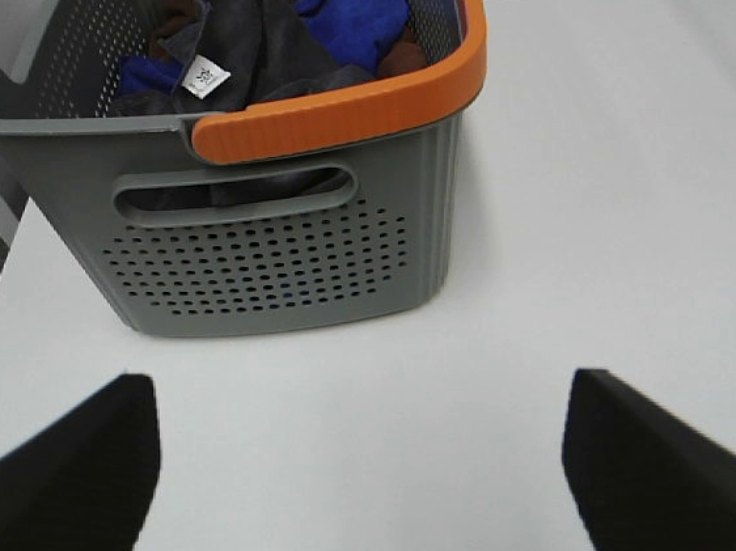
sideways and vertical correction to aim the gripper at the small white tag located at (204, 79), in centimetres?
10.0cm left / 2.3cm up
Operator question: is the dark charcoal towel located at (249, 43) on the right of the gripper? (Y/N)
N
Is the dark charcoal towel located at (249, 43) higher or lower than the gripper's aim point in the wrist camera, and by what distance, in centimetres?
4.4cm up
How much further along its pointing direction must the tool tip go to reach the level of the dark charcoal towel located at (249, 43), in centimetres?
39.1cm
